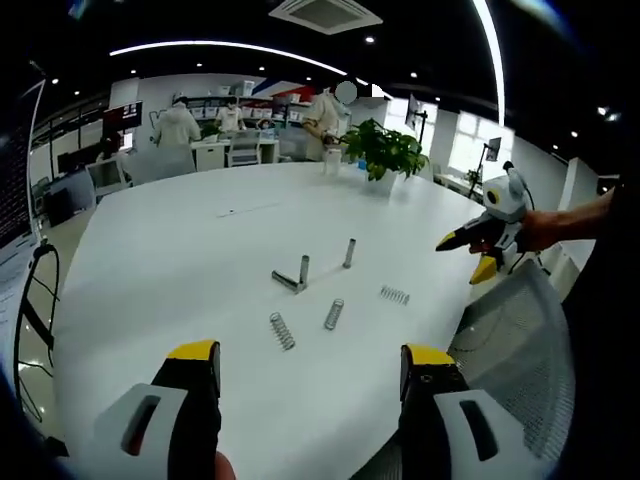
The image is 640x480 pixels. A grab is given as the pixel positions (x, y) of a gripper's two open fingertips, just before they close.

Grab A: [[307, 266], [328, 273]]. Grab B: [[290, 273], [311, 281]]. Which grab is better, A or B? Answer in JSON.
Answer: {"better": "B", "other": "slips"}

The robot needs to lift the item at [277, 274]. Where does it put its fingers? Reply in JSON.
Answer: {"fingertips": [[264, 260], [314, 279]]}

